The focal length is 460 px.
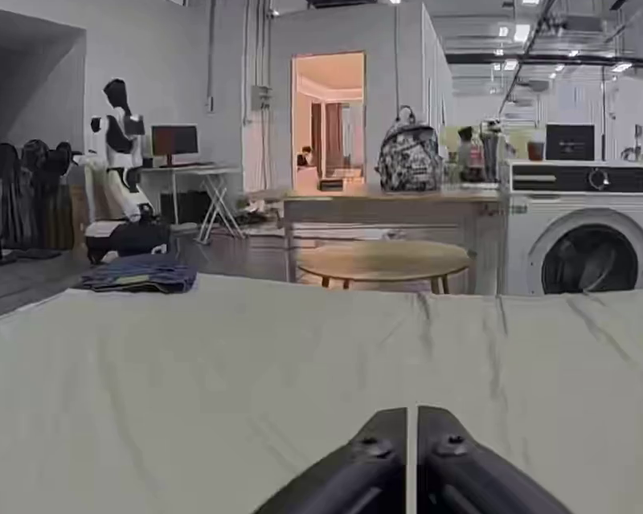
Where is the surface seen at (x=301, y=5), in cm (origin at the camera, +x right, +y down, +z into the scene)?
(-42.8, -390.7, 646.9)

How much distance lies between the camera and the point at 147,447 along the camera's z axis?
46.5 cm

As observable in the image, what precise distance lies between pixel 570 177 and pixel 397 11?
5662 millimetres

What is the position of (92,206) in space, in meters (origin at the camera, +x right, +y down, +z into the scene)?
(-2.582, -0.498, 4.762)

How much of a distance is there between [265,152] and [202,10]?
2.349 m

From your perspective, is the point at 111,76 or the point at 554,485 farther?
the point at 111,76

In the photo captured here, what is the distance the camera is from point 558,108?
7003 mm

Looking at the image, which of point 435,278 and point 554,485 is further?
point 435,278

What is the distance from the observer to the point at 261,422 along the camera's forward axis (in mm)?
522

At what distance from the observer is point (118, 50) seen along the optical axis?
4.843m

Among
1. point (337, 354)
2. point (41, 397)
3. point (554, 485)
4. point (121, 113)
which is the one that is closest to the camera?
point (554, 485)

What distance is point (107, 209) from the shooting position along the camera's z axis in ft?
16.268

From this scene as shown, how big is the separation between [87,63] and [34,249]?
2.078 m

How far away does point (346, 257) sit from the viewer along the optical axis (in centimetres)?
198.2

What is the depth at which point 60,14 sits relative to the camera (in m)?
3.966

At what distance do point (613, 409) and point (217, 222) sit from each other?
5350mm

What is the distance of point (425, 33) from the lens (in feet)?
20.221

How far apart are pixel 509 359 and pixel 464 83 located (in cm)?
844.7

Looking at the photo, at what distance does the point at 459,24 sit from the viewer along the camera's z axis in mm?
7950

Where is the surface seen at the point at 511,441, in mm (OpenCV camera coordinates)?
(198, 206, 446)

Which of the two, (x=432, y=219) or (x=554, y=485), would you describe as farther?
(x=432, y=219)

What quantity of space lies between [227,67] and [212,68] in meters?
0.232

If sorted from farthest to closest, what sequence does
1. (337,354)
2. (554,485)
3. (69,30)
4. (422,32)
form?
(422,32), (69,30), (337,354), (554,485)
